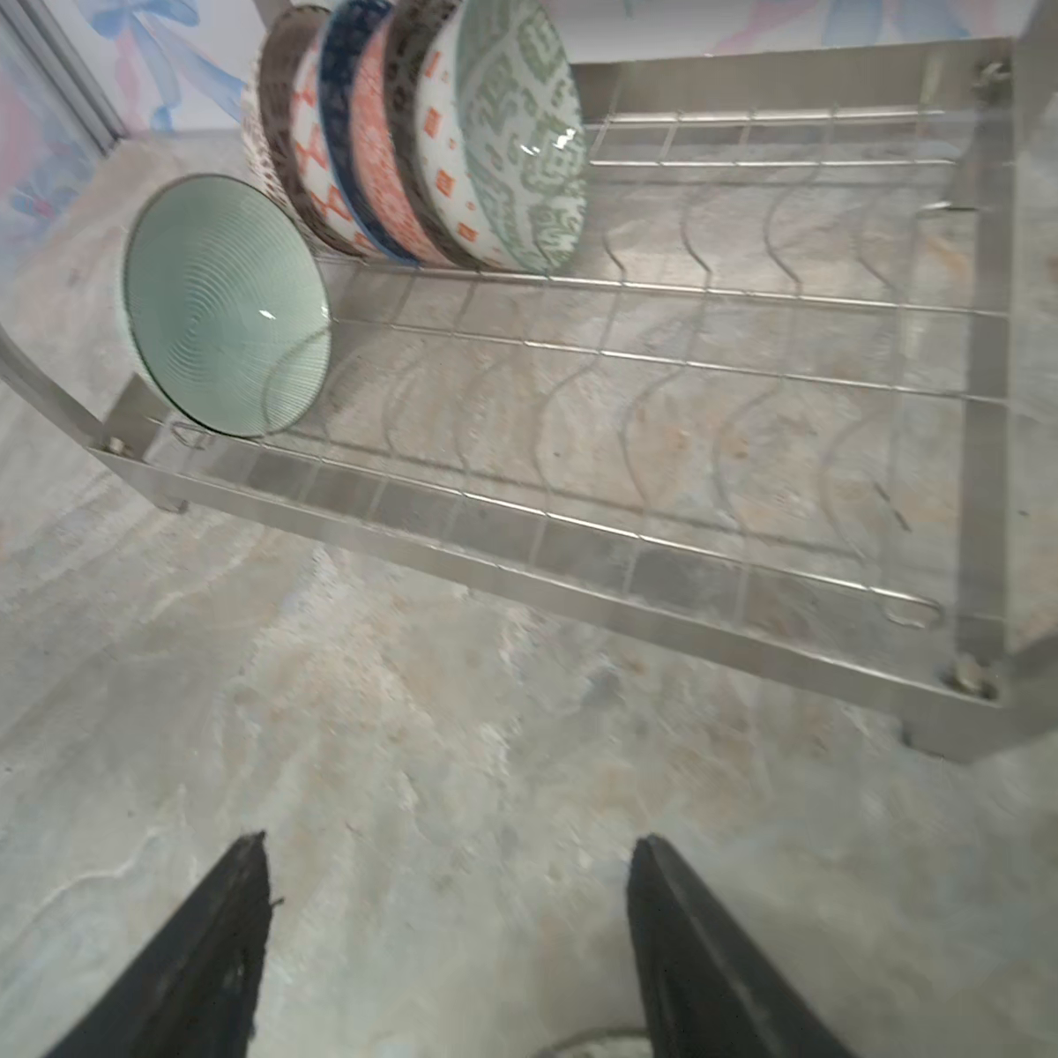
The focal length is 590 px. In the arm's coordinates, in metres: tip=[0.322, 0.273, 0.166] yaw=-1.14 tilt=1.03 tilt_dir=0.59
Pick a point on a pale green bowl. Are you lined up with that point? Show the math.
Pale green bowl: pixel (224, 302)
Spot straight below the gripper: (549, 890)
Gap right in the image ~ -0.129 m
Gap up in the image ~ 0.241 m
Image right, in the arm's axes = (cos(yaw), sin(yaw)) = (cos(-1.14), sin(-1.14)) = (0.418, -0.909)
Image up, in the arm's axes = (-sin(yaw), cos(yaw)) = (0.909, 0.418)
Move = gap right * image right + gap up * image up = -0.129 * (0.418, -0.909) + 0.241 * (0.909, 0.418) = (0.165, 0.218) m
New position = tip + move = (0.322, 0.273) + (0.165, 0.218) = (0.487, 0.491) m
Length of the move = sqrt(0.165**2 + 0.218**2) = 0.273 m
Lined up (within 0.02 m)? 0.273 >= 0.02, so no
